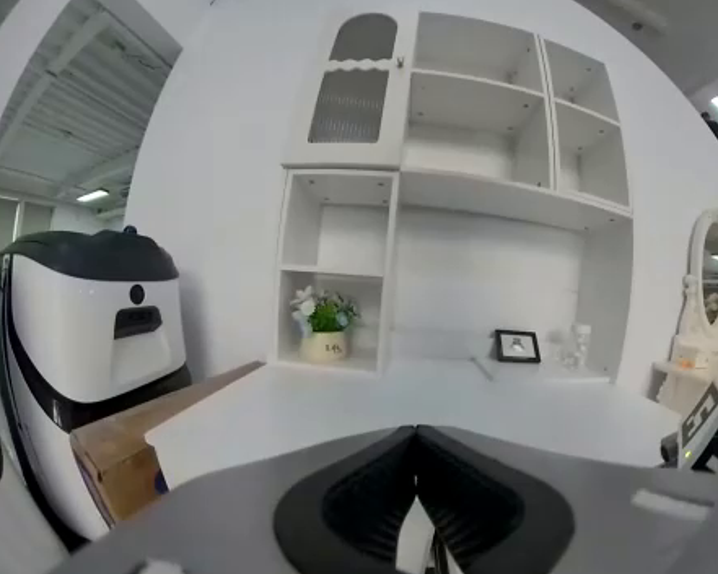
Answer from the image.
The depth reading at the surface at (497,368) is 60.1 cm.
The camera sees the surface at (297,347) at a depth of 67.6 cm.
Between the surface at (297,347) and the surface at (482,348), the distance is 58.3 cm.
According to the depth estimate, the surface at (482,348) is 72.5 cm from the camera.
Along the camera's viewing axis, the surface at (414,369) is 62.3 cm out.
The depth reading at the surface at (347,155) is 56.6 cm.
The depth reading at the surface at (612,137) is 46.8 cm.
